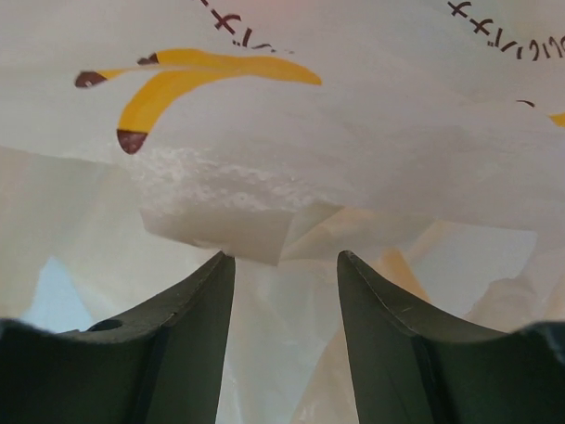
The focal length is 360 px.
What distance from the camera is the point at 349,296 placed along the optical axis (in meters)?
0.124

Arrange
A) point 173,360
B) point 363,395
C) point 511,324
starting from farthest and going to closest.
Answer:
1. point 511,324
2. point 363,395
3. point 173,360

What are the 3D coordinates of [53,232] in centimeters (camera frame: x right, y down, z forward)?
(-16.6, 1.5, 26.4)

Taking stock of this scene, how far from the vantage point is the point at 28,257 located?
0.870 feet

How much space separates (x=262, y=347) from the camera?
245 millimetres

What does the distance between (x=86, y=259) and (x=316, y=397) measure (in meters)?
0.186

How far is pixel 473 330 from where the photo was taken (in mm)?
72

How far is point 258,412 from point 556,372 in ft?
0.810

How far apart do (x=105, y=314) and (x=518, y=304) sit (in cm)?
26.8

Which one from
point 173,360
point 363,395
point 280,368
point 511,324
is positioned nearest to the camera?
point 173,360

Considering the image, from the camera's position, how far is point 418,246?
0.709 ft

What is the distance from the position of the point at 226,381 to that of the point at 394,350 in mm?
206

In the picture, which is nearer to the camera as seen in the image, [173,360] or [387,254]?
[173,360]

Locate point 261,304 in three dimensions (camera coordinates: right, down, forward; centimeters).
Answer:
(-1.5, 6.1, 24.3)

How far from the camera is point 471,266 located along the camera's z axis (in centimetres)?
21.4

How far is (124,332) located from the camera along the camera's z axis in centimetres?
7.0

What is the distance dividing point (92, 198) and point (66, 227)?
0.029m

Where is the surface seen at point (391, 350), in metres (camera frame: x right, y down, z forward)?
(0.022, 0.028, 0.073)

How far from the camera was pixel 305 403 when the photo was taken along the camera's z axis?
240mm

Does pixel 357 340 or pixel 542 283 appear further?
pixel 542 283

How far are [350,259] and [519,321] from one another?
0.144m

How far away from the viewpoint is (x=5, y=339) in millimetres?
35

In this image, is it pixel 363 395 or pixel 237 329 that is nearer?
pixel 363 395
